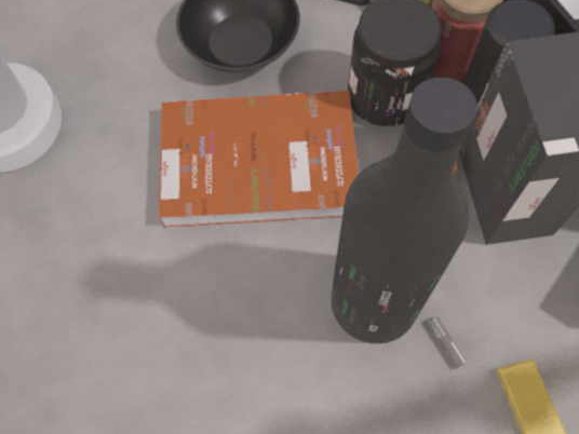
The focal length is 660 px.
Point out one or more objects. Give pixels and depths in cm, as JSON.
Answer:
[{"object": "book", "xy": [256, 159], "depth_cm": 61.2}, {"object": "box", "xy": [541, 137], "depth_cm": 45.7}, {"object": "jar", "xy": [463, 15], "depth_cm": 58.0}]

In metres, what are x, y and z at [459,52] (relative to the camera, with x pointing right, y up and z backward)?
(0.158, 0.153, -0.619)

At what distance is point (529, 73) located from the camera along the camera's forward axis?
18.83 inches

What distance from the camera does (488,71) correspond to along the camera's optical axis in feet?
1.835

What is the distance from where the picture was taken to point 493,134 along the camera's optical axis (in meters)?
0.541

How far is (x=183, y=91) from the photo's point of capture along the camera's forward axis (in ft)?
2.199

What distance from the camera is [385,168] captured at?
369mm

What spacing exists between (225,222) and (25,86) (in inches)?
9.37

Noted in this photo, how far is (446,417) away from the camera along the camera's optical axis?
536mm

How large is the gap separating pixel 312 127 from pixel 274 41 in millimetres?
122

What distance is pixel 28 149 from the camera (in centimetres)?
61.7

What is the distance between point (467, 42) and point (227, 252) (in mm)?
289

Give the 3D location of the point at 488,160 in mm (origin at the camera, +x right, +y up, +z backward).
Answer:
(167, 48, -559)

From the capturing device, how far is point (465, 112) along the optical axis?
301 millimetres
